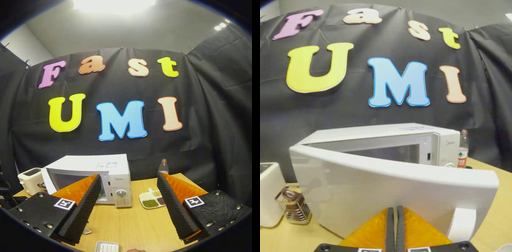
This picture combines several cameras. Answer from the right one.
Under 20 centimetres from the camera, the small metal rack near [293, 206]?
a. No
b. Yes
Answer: a
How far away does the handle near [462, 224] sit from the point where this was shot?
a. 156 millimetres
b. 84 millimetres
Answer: b
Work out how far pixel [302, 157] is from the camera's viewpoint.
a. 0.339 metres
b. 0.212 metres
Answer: b
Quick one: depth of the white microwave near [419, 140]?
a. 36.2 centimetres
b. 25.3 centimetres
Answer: a
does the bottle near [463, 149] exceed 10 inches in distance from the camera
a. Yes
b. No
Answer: a
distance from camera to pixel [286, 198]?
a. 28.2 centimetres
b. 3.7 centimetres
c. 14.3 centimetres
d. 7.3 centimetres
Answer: a
